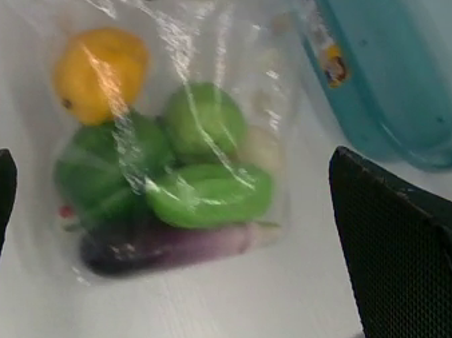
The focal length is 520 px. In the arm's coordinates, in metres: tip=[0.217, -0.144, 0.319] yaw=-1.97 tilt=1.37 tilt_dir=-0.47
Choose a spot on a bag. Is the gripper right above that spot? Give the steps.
Bag: at (174, 90)
Going straight down, the gripper lands at: (47, 291)
Error right in the picture ≈ 0.084 m
Error up in the picture ≈ 0.162 m
Picture right, in the arm's axes = (cos(yaw), sin(yaw)) = (cos(-1.97), sin(-1.97)) = (-0.389, -0.921)
Picture up, in the arm's axes = (-sin(yaw), cos(yaw)) = (0.921, -0.389)
Move = error right * picture right + error up * picture up = 0.084 * (-0.389, -0.921) + 0.162 * (0.921, -0.389) = (0.117, -0.140) m
Goal = tip + move = (0.217, -0.144) + (0.117, -0.140) = (0.334, -0.284) m
Distance to move = sqrt(0.117^2 + (-0.140)^2) = 0.182 m
Lined up (within 0.02 m)? 0.182 >= 0.02, so no
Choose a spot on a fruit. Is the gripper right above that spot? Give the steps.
Fruit: at (99, 72)
Going straight down, the gripper lands at: (47, 291)
Error right in the picture ≈ 0.007 m
Error up in the picture ≈ 0.130 m
Picture right, in the arm's axes = (cos(yaw), sin(yaw)) = (cos(-1.97), sin(-1.97)) = (-0.389, -0.921)
Picture up, in the arm's axes = (-sin(yaw), cos(yaw)) = (0.921, -0.389)
Move = error right * picture right + error up * picture up = 0.007 * (-0.389, -0.921) + 0.130 * (0.921, -0.389) = (0.117, -0.057) m
Goal = tip + move = (0.217, -0.144) + (0.117, -0.057) = (0.334, -0.201) m
Distance to move = sqrt(0.117^2 + (-0.057)^2) = 0.130 m
Lined up (within 0.02 m)? 0.130 >= 0.02, so no
